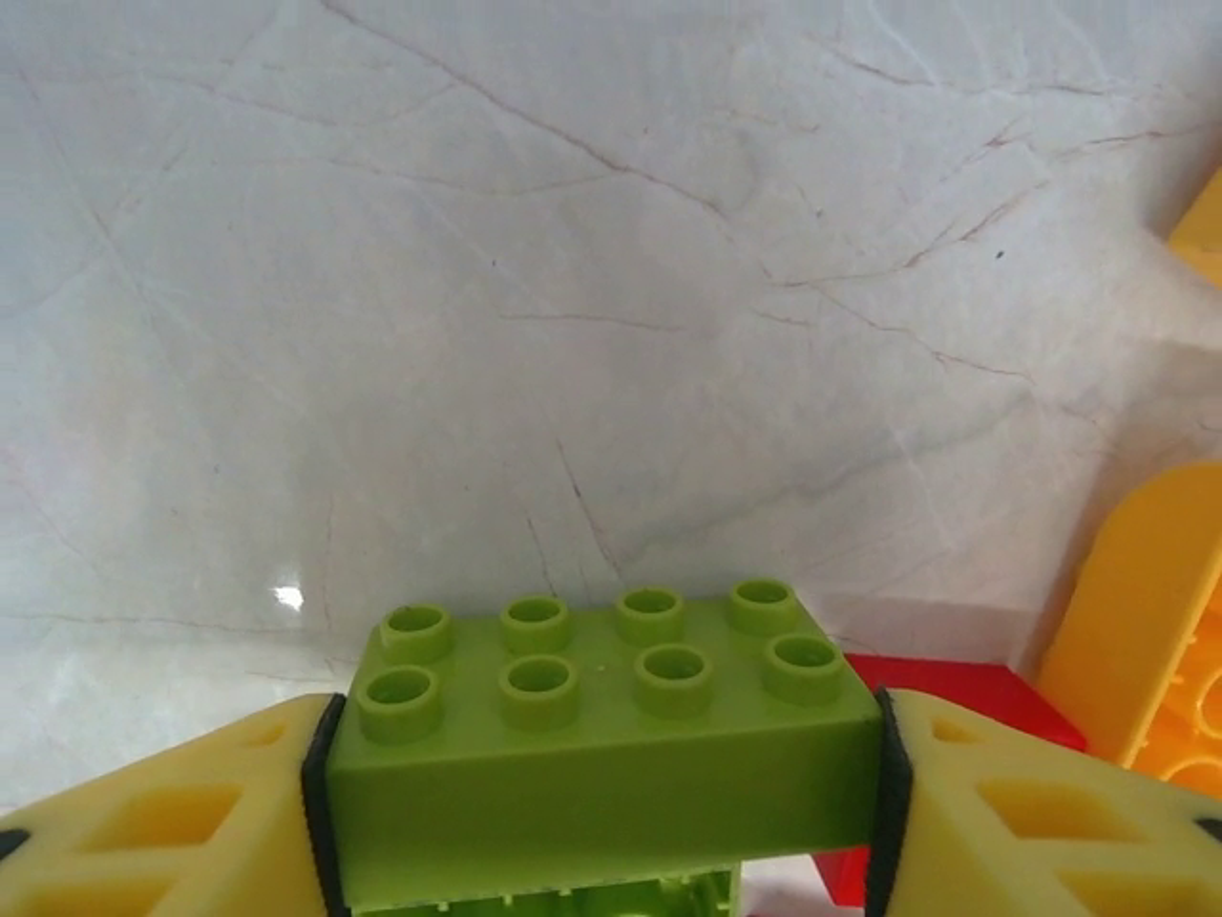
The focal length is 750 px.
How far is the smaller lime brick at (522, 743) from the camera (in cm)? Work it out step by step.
Physical size ≈ 6.3 cm
Edge pixels: (329, 766), (875, 701)
Size in pixels = √((875 − 329)² + (766 − 701)²) = 550 px
Depth = focal length × physical size ÷ size in pixels = 750 × 6.3 ÷ 550 = 8.6 cm
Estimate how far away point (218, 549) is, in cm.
10.4
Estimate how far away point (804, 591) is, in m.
0.115
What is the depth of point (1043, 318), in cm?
10.6
